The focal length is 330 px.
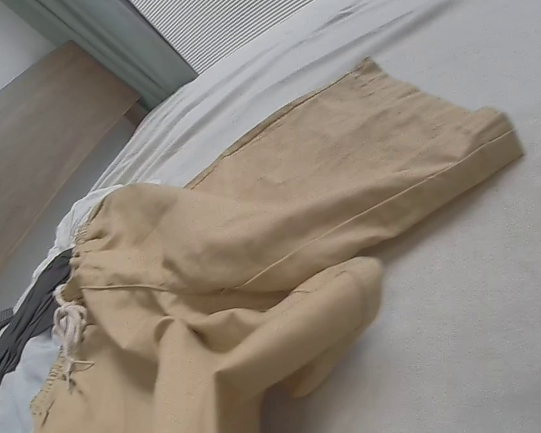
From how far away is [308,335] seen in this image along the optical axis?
0.115 metres

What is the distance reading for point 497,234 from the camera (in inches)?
5.56

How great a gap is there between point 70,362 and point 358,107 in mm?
387

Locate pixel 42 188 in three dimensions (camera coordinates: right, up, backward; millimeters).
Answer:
(-723, 114, -933)

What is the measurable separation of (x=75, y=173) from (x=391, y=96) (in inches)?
44.35

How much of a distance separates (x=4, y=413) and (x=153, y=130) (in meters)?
0.867

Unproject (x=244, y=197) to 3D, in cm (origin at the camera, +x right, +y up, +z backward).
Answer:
(-2.5, 1.9, -32.2)

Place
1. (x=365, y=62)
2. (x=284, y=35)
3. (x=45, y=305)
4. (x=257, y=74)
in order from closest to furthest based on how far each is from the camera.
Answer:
1. (x=365, y=62)
2. (x=45, y=305)
3. (x=257, y=74)
4. (x=284, y=35)

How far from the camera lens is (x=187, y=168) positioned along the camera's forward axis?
50.4cm

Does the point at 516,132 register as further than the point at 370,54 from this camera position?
No

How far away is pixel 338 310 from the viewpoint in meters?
0.120

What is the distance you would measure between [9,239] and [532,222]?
1.106 meters

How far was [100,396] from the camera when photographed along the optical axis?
0.810 feet

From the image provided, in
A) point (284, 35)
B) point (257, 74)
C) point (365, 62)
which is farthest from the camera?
point (284, 35)

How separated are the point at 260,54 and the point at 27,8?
1.099 meters

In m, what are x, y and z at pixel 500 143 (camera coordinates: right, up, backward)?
(0.120, 0.041, -0.158)

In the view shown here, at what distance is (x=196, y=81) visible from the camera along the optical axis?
1136 millimetres

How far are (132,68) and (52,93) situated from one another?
0.335 m

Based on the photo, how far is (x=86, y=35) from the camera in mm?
1135

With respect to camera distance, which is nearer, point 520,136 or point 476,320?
point 476,320

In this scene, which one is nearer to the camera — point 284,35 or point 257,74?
point 257,74

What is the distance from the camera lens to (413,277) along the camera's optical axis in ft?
0.512

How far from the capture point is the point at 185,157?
54.8 centimetres
